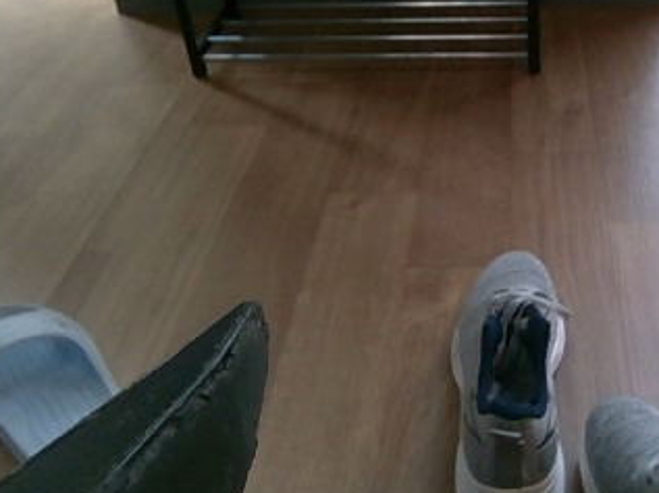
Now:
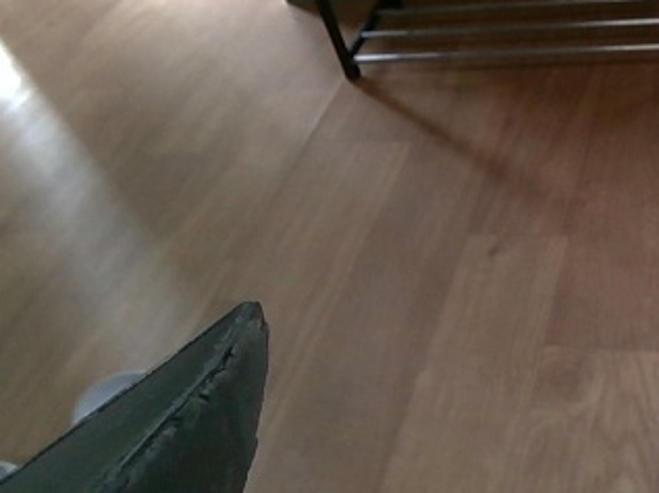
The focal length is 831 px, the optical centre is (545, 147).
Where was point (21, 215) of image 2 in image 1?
out of view
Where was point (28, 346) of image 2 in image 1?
out of view
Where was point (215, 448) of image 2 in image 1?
on the gripper
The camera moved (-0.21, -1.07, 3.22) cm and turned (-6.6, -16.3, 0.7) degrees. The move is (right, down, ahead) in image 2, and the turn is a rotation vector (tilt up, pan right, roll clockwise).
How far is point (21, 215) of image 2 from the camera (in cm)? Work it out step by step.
In image 1: out of view, so can't triangulate
Depth ≈ 98.2 cm
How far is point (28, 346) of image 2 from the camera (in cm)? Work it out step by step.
In image 1: out of view, so can't triangulate
Depth ≈ 81.2 cm
